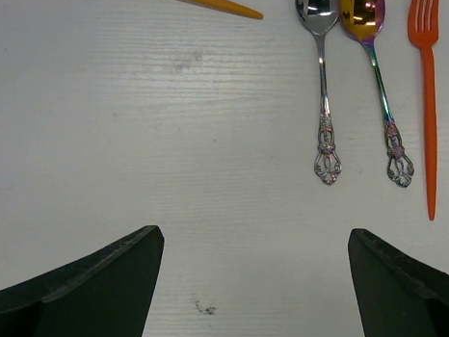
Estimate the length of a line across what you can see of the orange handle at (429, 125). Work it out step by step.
True size: about 12.8 cm
Opposite edges: (427, 48), (433, 218)
Size in the image = sqrt((433 - 427)^2 + (218 - 48)^2) = 170 px
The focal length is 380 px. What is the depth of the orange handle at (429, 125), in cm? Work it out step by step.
Depth = focal length * true size / size in the image = 380 * 12.8 / 170 = 28.6 cm
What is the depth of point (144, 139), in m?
0.278
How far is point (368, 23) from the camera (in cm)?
26.5
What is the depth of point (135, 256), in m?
0.121
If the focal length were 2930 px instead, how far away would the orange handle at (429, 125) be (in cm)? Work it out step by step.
Depth = focal length * true size / size in the image = 2930 * 12.8 / 170 = 220.6 cm
